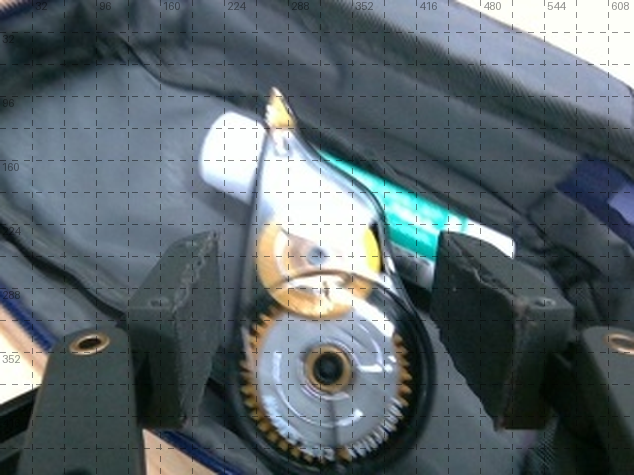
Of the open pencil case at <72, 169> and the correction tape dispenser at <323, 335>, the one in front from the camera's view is the correction tape dispenser.
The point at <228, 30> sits 16.1 cm from the camera.
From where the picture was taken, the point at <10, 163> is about 13.5 cm away.
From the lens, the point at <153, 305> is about 6.6 cm away.
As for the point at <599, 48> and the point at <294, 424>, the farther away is the point at <599, 48>.
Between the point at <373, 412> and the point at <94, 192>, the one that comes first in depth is the point at <373, 412>.
